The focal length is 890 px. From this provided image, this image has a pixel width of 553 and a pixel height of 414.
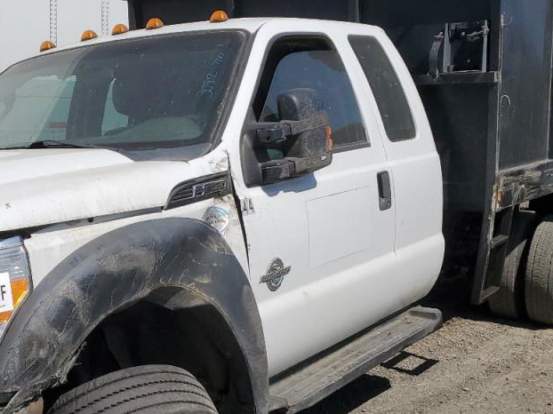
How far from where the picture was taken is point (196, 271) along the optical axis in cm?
311

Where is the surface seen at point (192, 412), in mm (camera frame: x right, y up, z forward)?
(-283, -698, 2962)

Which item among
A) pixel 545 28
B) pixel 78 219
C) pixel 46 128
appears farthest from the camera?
pixel 545 28

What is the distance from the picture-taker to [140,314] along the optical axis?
3.32 m

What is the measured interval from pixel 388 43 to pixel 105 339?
9.00 ft

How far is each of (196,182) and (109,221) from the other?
50 centimetres

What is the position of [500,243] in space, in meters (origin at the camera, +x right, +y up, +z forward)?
(1.51, -0.26, 6.26)

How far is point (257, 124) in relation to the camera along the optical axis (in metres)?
3.65

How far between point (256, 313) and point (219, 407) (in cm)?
40

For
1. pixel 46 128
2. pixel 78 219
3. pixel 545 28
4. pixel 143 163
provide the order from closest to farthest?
pixel 78 219, pixel 143 163, pixel 46 128, pixel 545 28

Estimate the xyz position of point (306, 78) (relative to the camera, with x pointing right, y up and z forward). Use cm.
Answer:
(13, 61, 430)

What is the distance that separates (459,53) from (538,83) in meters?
1.09

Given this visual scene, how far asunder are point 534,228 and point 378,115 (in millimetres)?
2676

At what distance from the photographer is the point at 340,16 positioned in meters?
5.94

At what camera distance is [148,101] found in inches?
153

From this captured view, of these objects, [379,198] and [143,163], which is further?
[379,198]

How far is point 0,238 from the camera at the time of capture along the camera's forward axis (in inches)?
99.5

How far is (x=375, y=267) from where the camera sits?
4542 millimetres

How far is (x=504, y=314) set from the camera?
6.89 meters

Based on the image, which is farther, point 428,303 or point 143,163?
point 428,303

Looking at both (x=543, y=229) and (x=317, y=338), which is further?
(x=543, y=229)

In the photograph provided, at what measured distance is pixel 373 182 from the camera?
4522 millimetres

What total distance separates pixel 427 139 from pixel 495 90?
64 centimetres
